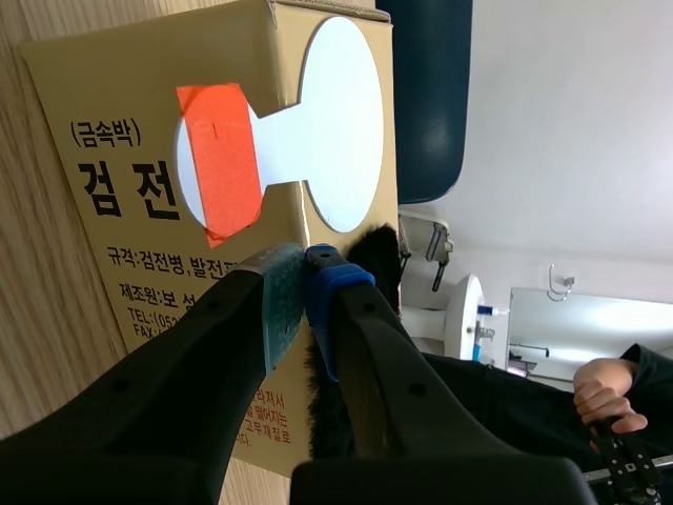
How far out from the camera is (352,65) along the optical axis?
0.14 meters

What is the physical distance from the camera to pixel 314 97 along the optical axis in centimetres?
12.0

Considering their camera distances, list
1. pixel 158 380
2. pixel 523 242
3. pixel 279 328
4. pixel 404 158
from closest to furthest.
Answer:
pixel 158 380
pixel 279 328
pixel 404 158
pixel 523 242

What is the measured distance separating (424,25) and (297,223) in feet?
2.03

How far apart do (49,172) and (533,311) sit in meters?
2.56

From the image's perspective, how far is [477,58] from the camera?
1.19 m

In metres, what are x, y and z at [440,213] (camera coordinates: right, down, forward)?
(0.485, -0.187, 2.066)

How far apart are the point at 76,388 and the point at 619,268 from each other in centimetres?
246.3

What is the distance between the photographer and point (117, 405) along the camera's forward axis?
0.198ft

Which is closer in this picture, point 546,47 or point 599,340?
point 546,47

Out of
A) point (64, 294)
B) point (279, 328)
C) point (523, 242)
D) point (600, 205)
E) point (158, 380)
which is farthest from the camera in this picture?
point (523, 242)

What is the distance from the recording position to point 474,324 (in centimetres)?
219.5

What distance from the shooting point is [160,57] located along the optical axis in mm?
114

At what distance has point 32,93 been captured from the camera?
0.14m

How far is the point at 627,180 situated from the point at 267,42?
5.868 ft

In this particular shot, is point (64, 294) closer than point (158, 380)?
No

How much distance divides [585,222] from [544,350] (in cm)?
116.3

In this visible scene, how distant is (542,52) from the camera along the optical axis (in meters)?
1.12

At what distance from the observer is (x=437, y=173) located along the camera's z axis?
2.199 ft

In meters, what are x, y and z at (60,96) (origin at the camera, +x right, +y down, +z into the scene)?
(-0.095, -0.052, 0.136)

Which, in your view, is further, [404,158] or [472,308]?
[472,308]

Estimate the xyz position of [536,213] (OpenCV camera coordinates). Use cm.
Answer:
(87.8, -16.9, 185.9)

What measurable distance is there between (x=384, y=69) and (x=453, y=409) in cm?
14.9
